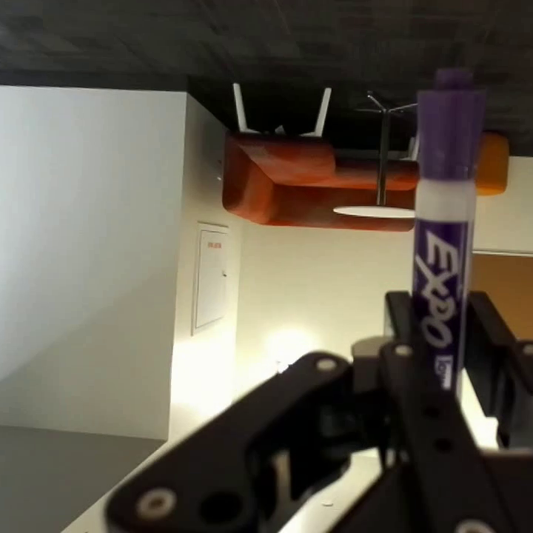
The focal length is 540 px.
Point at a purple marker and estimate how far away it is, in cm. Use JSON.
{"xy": [451, 104], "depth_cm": 13.5}
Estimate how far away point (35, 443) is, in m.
3.215
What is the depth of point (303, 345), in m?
4.705
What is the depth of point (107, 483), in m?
2.731
